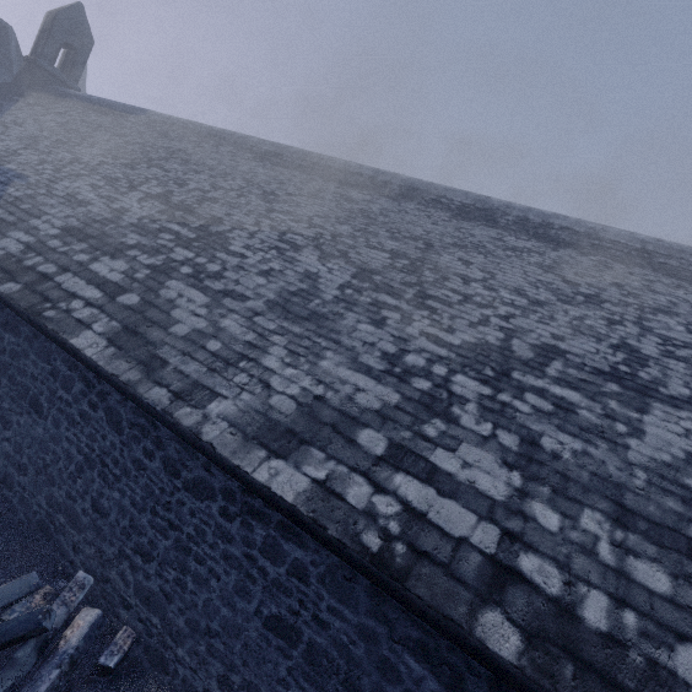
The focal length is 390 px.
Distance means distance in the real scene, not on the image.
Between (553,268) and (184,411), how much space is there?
7.17 m

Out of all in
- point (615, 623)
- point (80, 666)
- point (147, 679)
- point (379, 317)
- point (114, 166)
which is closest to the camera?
point (615, 623)

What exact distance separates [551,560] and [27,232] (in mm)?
9921

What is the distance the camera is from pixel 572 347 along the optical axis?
578 centimetres

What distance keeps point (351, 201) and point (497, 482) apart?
7917 mm

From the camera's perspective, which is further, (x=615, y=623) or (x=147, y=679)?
(x=147, y=679)

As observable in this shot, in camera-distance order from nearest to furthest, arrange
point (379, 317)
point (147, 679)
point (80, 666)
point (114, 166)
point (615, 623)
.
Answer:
point (615, 623) < point (80, 666) < point (147, 679) < point (379, 317) < point (114, 166)

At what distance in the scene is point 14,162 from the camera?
10.5 m

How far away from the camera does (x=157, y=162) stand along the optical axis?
36.6 ft

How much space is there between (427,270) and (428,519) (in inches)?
192

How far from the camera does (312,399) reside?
15.6 feet

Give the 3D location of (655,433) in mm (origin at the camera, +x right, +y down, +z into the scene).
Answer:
(3616, 1017, 4597)

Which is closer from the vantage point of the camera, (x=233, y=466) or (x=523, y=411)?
(x=233, y=466)

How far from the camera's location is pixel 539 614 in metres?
3.20

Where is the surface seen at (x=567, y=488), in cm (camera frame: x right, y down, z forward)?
(225, 145, 401)

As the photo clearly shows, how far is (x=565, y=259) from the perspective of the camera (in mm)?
8072

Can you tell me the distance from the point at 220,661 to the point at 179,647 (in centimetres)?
55

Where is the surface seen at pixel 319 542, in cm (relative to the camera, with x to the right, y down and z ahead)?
(-24, 181, 365)

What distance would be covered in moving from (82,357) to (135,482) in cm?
181

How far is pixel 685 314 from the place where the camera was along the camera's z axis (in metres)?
6.63

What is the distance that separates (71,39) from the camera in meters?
18.2

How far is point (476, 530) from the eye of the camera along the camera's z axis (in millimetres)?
3679

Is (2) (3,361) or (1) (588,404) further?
(2) (3,361)
